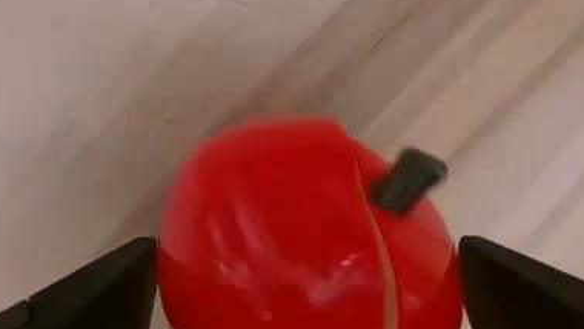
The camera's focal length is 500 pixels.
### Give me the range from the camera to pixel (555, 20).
About 13.9 centimeters.

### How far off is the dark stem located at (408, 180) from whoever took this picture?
About 9.2 centimeters.

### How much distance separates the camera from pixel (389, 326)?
About 9.0 centimeters.

